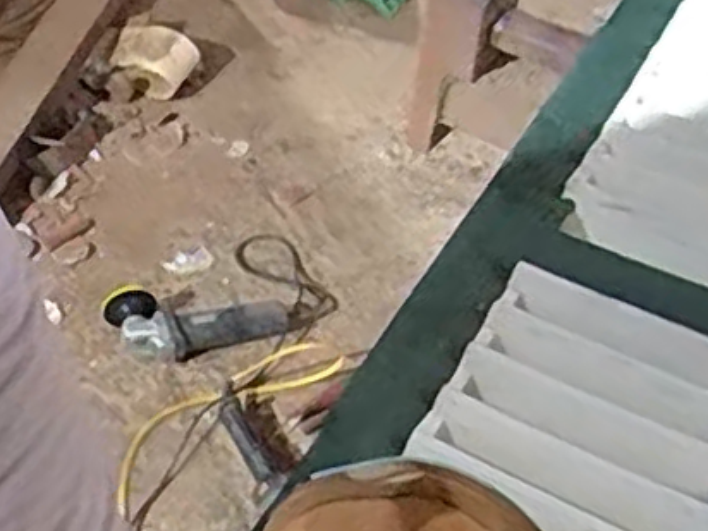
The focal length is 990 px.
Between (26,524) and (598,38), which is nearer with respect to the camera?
(26,524)

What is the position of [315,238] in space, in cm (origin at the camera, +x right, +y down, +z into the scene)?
(-7.6, -5.0, 182.5)

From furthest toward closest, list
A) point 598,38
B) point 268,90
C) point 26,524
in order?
point 268,90 → point 598,38 → point 26,524

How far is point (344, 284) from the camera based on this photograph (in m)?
1.752

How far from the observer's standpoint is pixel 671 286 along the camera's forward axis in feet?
2.408

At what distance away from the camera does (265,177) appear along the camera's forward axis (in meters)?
1.918

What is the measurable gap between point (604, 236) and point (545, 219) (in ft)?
0.142

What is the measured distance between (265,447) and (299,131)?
0.810m

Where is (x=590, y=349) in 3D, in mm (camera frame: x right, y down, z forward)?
(150, 56, 671)

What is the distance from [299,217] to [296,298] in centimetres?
23.3

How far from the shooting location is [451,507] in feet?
1.740

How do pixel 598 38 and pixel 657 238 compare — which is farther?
pixel 598 38

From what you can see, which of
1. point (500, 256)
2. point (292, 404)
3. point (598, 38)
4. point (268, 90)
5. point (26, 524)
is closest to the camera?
point (26, 524)

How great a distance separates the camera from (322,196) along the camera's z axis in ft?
6.265

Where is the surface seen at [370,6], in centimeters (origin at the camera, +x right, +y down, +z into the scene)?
(2.8, -60.5, 238.1)

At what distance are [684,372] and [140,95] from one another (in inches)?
62.15

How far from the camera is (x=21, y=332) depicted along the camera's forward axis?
33.8 centimetres

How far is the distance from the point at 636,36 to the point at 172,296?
901 mm

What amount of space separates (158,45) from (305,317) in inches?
28.03

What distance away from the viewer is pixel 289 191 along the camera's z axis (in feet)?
6.309

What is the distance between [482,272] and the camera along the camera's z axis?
715mm

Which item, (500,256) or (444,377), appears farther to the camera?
(500,256)

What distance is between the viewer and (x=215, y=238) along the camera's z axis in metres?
1.777
